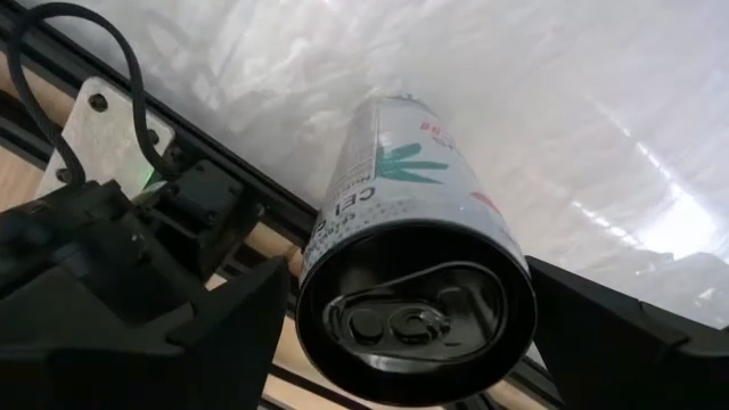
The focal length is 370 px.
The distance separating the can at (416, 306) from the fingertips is 17 mm.
